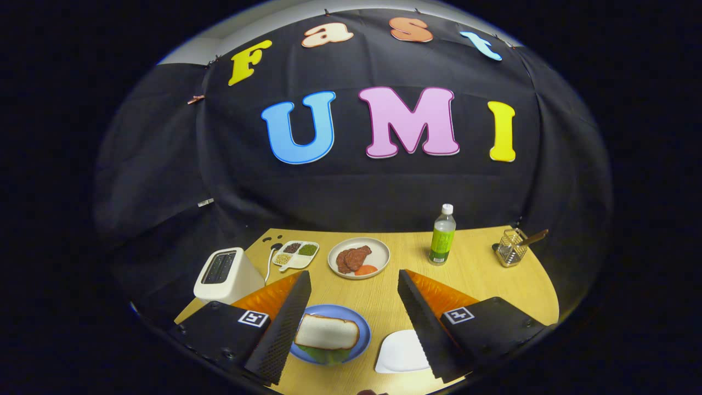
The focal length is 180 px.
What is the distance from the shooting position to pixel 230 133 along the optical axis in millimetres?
691

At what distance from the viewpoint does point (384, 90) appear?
19.50 inches

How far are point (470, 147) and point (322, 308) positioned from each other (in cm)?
73.2

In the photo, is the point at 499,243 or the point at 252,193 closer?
the point at 499,243

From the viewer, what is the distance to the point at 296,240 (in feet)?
2.36

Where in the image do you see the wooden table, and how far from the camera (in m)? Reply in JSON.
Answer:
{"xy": [482, 285], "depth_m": 0.348}

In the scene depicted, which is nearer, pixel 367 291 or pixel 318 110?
pixel 367 291

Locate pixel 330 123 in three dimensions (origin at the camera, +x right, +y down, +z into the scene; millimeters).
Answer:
(-95, -339, 593)

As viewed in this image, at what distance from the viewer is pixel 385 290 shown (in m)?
0.42

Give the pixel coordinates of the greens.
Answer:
(323, 356)

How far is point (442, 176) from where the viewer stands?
59.6cm

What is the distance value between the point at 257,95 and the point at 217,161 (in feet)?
1.65

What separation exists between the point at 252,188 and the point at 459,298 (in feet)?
3.16

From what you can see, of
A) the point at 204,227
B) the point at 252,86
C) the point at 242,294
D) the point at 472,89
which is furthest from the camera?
the point at 204,227

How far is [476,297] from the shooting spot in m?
0.32

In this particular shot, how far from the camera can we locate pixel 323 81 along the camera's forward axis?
0.52 meters

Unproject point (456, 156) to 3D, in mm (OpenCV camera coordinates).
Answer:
(355, -196, 551)

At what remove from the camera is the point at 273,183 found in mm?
768

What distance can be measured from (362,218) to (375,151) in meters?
0.32
